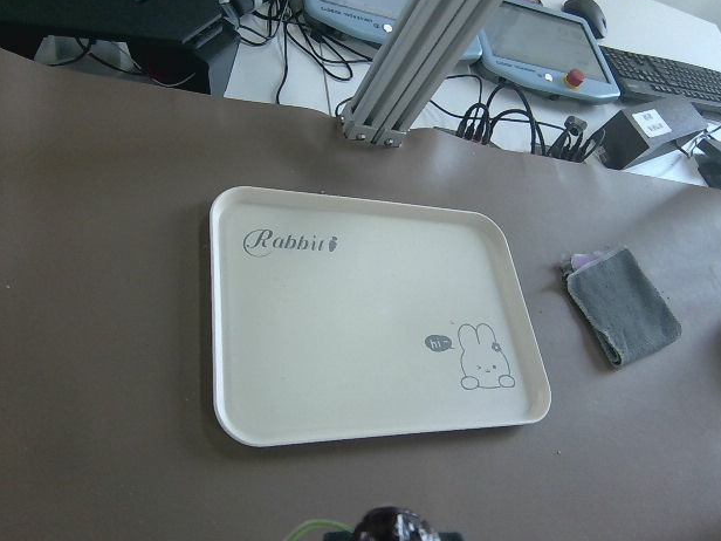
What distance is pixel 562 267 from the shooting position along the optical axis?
1.973 ft

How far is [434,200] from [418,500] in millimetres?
296

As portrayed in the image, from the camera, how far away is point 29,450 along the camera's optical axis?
331 mm

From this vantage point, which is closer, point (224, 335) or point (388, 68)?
point (224, 335)

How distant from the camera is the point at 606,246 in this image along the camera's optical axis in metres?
0.658

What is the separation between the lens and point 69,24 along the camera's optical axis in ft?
1.524

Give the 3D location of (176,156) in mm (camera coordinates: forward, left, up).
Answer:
(470, 159, 99)

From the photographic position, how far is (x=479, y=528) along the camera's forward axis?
1.399 ft

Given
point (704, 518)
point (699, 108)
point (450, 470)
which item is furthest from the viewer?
point (699, 108)

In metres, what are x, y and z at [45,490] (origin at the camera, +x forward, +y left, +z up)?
(0.325, 0.191, -0.133)

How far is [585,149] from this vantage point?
2.750 ft

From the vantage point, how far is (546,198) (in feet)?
2.140

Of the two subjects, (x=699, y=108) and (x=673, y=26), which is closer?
(x=699, y=108)

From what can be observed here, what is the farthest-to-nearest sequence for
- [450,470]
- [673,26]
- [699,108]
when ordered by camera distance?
[673,26] → [699,108] → [450,470]

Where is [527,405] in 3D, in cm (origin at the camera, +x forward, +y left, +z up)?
(49.8, -15.2, -12.3)

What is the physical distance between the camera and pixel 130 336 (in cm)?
38.6

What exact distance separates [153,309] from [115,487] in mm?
124

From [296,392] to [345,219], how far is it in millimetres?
175

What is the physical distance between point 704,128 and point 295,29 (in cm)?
75.6

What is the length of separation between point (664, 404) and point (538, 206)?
0.251 meters

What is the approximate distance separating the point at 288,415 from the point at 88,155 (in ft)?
0.861

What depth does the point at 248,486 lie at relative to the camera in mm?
373

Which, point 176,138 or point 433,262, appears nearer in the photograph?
point 176,138
